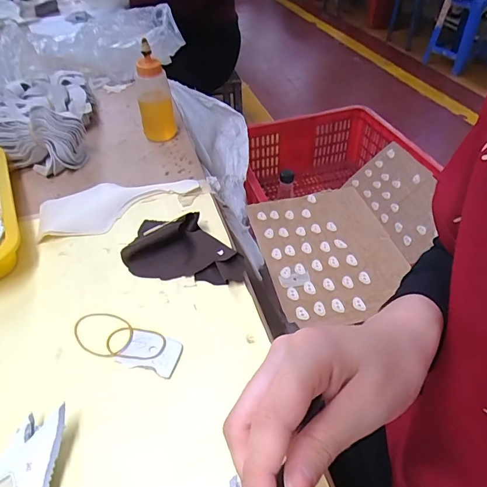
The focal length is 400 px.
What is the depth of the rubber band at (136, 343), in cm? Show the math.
Edges: (113, 356), (166, 339)
True span ≈ 5.0 cm
Span in the image = √((166 − 113)² + (356 − 339)²) = 56 px
Depth = focal length × true span / span in the image = 400 × 5.0 / 56 = 35.7 cm
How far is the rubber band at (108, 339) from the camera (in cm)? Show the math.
Edges: (73, 334), (133, 334)
True span ≈ 5.5 cm
Span in the image = 133 − 73 = 60 px
Depth = focal length × true span / span in the image = 400 × 5.5 / 60 = 36.7 cm
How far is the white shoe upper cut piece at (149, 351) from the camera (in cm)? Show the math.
Edges: (120, 351), (174, 370)
True span ≈ 5.1 cm
Span in the image = √((174 − 120)² + (370 − 351)²) = 57 px
Depth = focal length × true span / span in the image = 400 × 5.1 / 57 = 35.8 cm
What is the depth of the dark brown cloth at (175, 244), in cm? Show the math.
Edges: (120, 251), (243, 262)
True span ≈ 13.4 cm
Span in the image = √((243 − 120)² + (262 − 251)²) = 123 px
Depth = focal length × true span / span in the image = 400 × 13.4 / 123 = 43.6 cm
